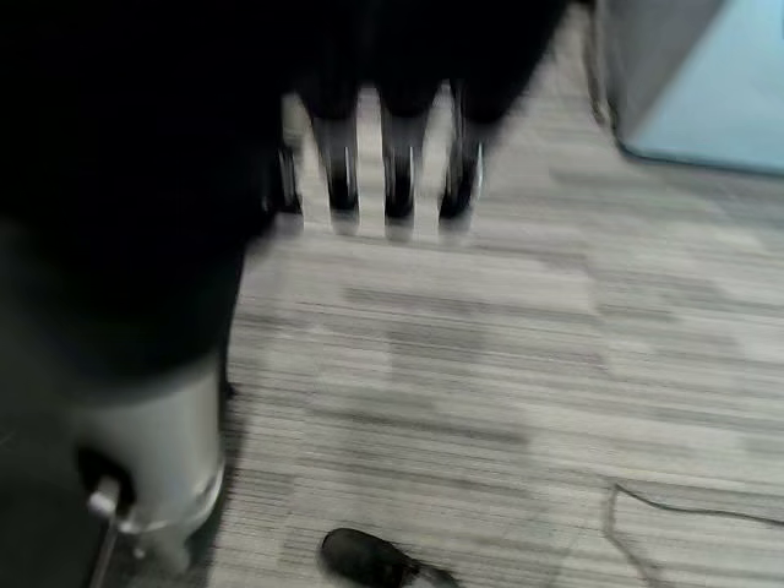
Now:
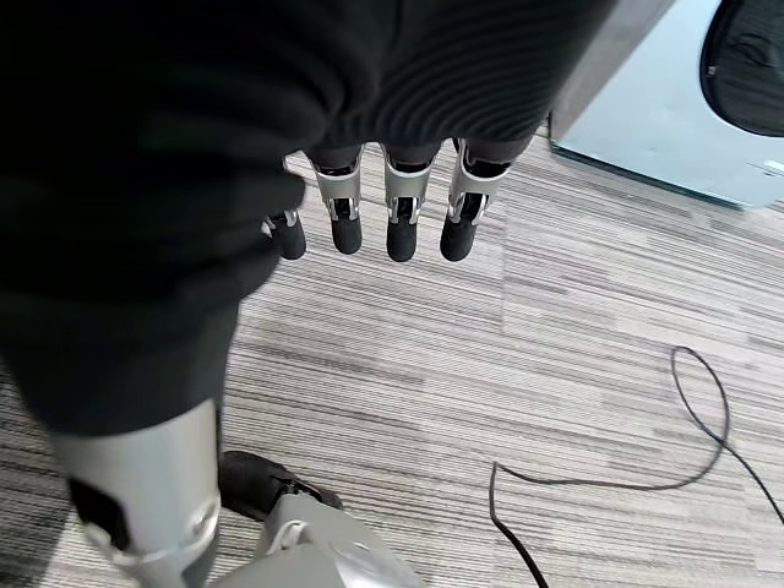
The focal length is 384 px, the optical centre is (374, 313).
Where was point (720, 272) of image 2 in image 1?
out of view
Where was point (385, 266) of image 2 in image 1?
[466, 317]
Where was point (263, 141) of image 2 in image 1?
on the gripper
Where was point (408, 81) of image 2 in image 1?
on the gripper
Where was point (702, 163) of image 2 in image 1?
out of view
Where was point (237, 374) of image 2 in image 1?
[334, 448]
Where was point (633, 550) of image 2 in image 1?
out of view
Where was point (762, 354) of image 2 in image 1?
out of view
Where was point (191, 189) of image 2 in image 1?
on the gripper
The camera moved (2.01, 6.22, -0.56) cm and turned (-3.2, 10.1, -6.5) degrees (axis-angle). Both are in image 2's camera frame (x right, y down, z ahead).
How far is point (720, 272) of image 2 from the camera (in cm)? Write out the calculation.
Match in image 1: out of view, so can't triangulate
Estimated depth ≈ 82.0 cm
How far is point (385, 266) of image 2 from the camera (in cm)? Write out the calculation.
Match in image 1: (466, 317)
Lens distortion: small
With the camera's turn undone = (466, 317) rotated by (3.2, -10.1, 6.5) degrees = (397, 302)
Parallax in y = 302 − 266 = 36 px
Pixels from centre = 302 − 313 = -11 px
Depth = (focal length × move down − pixels from centre × move ahead) / parallax = (384 × 6.22 − (-11) × (-0.56)) / 36 = (2388.48 − 6.16) / 36 = 2382.32 / 36 = 66.2 cm
